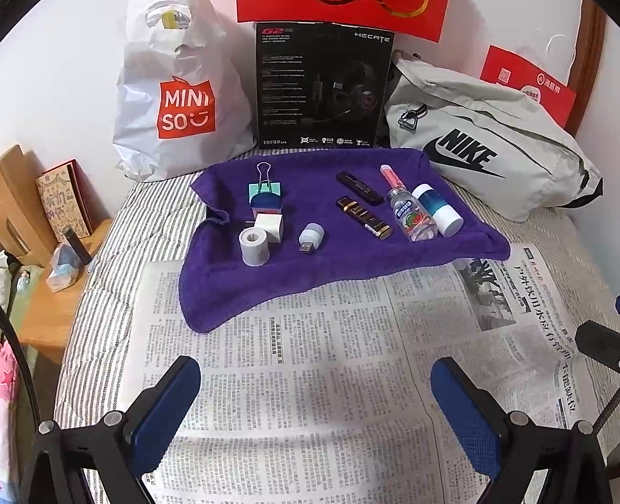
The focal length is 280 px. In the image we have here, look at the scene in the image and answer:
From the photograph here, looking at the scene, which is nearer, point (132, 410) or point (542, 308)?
point (132, 410)

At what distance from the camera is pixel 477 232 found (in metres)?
0.299

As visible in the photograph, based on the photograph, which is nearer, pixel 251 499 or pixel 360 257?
pixel 251 499

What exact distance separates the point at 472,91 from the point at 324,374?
470 millimetres

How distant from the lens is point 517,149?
32.2cm

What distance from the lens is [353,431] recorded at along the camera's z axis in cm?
18.2

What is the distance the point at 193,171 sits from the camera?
420 mm

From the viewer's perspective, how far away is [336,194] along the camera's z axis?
1.258 ft

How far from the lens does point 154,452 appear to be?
58 millimetres

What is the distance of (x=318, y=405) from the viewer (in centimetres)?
20.0

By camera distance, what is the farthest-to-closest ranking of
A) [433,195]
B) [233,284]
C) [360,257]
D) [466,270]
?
[433,195]
[466,270]
[360,257]
[233,284]

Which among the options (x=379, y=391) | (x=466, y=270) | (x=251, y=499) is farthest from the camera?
(x=466, y=270)

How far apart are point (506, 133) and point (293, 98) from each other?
1.147 ft

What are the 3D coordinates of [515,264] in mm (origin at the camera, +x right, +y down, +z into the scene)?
(288, 10, 312)

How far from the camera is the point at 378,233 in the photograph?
1.057 feet

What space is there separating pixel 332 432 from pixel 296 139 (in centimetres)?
44.6

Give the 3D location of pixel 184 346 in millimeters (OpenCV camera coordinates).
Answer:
(-119, 87, 231)

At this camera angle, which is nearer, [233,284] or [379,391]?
[379,391]

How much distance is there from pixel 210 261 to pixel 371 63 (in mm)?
382

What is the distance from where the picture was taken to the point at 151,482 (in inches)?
5.43

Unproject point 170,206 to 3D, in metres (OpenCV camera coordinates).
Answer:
(-0.206, -0.071, 0.370)

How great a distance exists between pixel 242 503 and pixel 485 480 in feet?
0.673

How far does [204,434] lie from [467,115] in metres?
0.549
